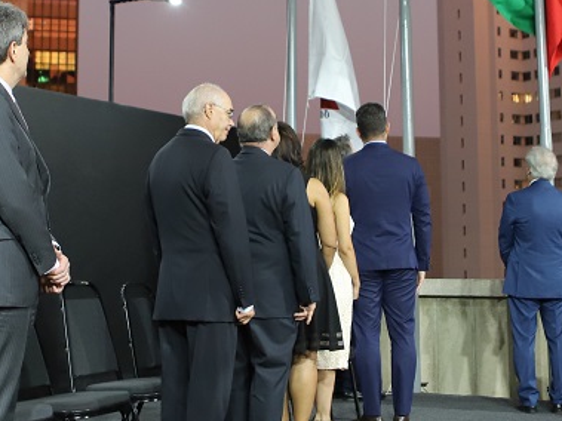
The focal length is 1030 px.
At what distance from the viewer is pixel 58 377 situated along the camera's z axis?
545cm

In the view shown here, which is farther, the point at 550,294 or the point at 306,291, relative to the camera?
the point at 550,294

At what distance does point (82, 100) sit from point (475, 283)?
3.70 m

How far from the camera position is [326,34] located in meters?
9.51

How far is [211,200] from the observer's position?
4258 mm

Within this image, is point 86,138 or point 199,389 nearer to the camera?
point 199,389

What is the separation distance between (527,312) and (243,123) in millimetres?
3248

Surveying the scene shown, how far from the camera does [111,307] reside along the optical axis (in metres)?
8.99

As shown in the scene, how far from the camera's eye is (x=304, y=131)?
29.8 ft

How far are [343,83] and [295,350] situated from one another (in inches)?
169

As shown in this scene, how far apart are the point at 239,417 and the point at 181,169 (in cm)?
132

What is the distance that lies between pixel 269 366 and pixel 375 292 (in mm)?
1758

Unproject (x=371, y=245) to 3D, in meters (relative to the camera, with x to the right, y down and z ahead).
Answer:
(0.56, 0.21, 6.40)

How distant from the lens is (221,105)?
14.5 feet

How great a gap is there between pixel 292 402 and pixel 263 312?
40.9 inches

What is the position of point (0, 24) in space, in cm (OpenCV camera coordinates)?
(-96, -63, 344)

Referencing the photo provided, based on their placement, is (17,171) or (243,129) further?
(243,129)

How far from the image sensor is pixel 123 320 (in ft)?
28.7

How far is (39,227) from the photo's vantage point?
3331 mm

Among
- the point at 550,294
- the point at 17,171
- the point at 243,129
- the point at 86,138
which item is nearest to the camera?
the point at 17,171

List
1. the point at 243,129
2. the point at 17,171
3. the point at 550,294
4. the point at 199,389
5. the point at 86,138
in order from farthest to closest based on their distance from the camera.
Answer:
the point at 86,138, the point at 550,294, the point at 243,129, the point at 199,389, the point at 17,171

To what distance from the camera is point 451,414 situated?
7.34 meters

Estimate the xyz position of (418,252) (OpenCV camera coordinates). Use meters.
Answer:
(0.85, 0.26, 6.43)
